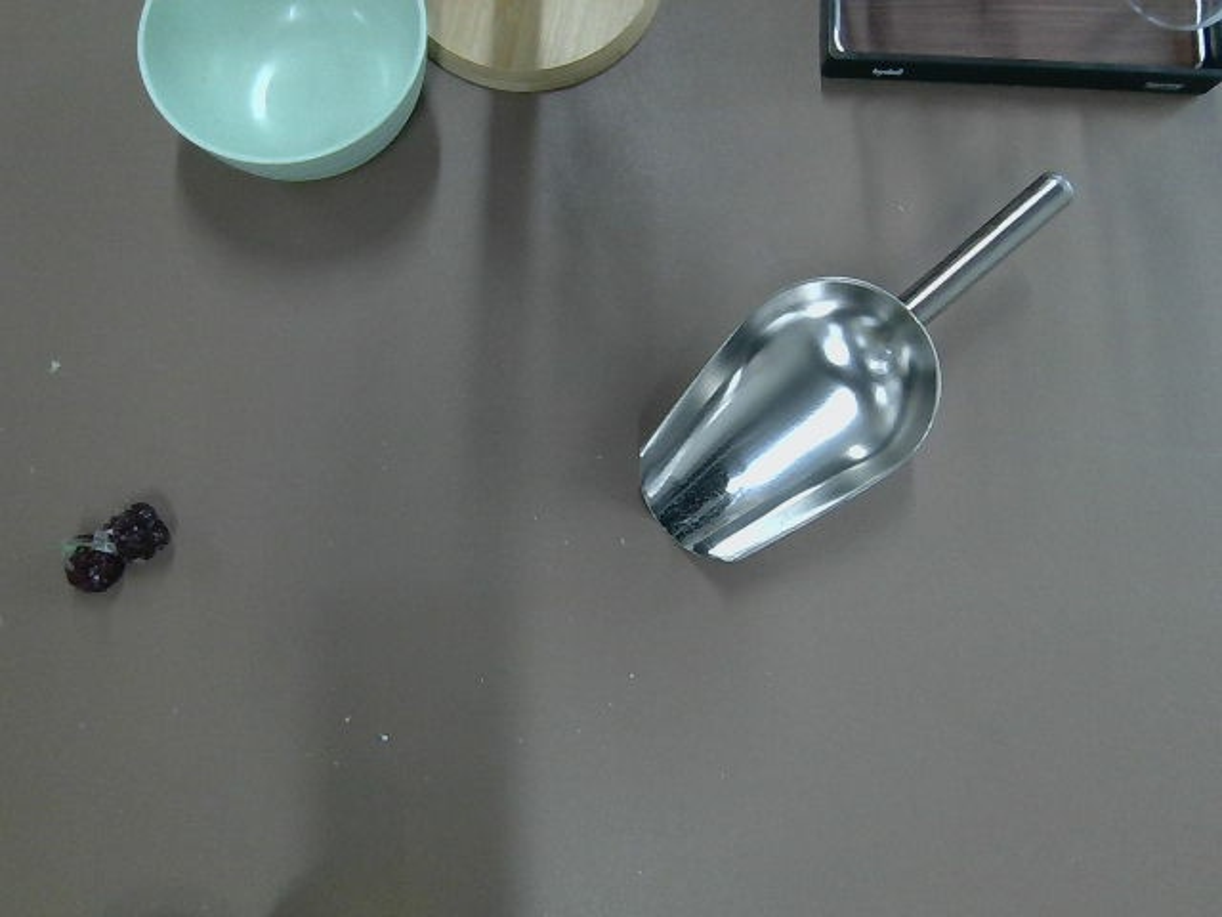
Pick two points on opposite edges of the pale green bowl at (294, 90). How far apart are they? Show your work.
Actual size ~ 12.3 cm
Opposite edges: (147, 89), (419, 89)
Apparent size = 419 - 147 = 272 px
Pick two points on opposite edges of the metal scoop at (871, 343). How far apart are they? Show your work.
Actual size ~ 23.5 cm
Opposite edges: (676, 539), (1034, 181)
Apparent size = sqrt((1034 - 676)**2 + (539 - 181)**2) = 506 px
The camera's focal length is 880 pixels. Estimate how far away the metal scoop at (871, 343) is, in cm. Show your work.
Depth = focal length * actual size / apparent size = 880 * 23.5 / 506 = 40.9 cm
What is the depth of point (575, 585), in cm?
42.3
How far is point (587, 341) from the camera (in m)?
0.445
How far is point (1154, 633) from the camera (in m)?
0.423
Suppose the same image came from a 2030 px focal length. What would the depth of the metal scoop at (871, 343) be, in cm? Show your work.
Depth = focal length * actual size / apparent size = 2030 * 23.5 / 506 = 94.3 cm
